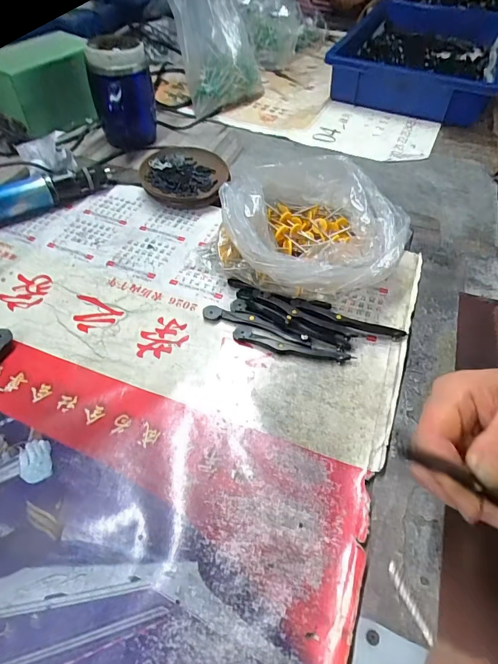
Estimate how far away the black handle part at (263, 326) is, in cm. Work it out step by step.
Edges: (202, 311), (310, 338)
Actual size ≈ 11.1 cm
Size in pixels = √((310 - 202)² + (338 - 311)²) = 111 px
Focal length ≈ 400 px
Distance from the camera = focal length · actual size / size in pixels = 400 · 11.1 / 111 = 40.0 cm
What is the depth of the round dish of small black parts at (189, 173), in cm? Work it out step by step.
Edges: (139, 177), (229, 177)
Actual size ≈ 12.4 cm
Size in pixels = 229 - 139 = 90 px
Distance from the camera = focal length · actual size / size in pixels = 400 · 12.4 / 90 = 55.1 cm
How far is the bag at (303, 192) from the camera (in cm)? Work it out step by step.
Edges: (217, 234), (411, 233)
Actual size ≈ 20.9 cm
Size in pixels = √((411 - 217)² + (234 - 233)²) = 194 px
Distance from the camera = focal length · actual size / size in pixels = 400 · 20.9 / 194 = 43.1 cm
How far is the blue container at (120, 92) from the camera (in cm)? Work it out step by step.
Edges: (111, 34), (134, 151)
Actual size ≈ 16.7 cm
Size in pixels = √((134 - 111)² + (151 - 34)²) = 119 px
Distance from the camera = focal length · actual size / size in pixels = 400 · 16.7 / 119 = 56.1 cm
